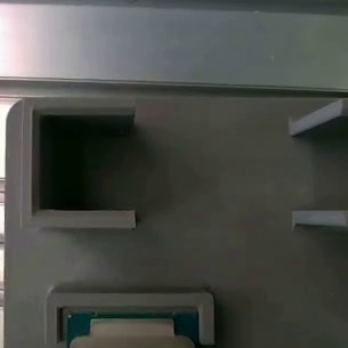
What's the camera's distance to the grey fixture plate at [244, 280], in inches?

6.7 in.

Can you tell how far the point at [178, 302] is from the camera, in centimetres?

I'd say 15.6 cm.

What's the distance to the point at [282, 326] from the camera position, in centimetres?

17.2 cm, roughly.

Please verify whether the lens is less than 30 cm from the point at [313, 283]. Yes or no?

Yes

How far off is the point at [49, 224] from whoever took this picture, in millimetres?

Its depth is about 127 mm.

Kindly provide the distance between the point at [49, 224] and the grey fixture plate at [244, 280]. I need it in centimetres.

Looks like 8.0 cm.

